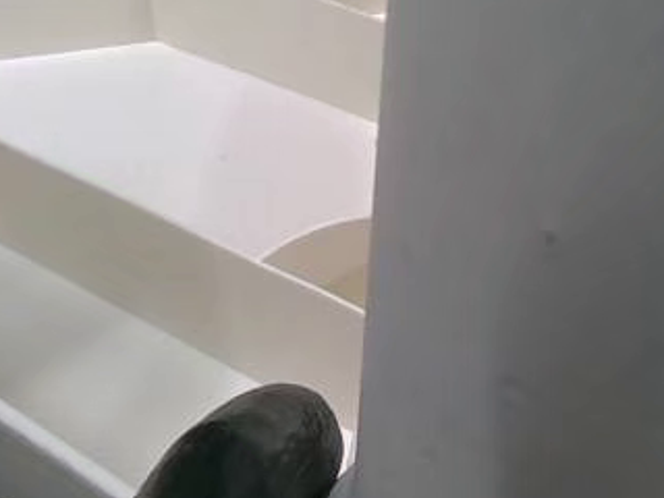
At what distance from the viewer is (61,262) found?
221mm

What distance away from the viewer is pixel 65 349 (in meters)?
0.201

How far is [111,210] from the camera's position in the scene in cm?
20.0

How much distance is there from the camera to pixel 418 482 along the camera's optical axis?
0.190 feet

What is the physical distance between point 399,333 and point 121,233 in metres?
0.154

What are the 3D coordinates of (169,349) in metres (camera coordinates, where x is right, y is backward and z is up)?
(-0.038, -0.202, -0.024)

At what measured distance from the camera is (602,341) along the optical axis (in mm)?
49

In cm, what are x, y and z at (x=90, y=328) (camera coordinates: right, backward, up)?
(-5.8, -20.7, -2.0)

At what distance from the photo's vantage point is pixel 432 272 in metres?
0.054

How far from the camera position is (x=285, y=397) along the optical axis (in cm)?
8.2

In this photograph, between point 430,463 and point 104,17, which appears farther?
point 104,17

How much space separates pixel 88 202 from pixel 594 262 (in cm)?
17.2

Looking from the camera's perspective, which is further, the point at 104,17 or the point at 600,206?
the point at 104,17

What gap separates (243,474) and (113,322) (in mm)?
149

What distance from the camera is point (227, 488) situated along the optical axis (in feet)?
0.215

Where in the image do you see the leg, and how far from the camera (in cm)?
[638, 250], 4.8 cm
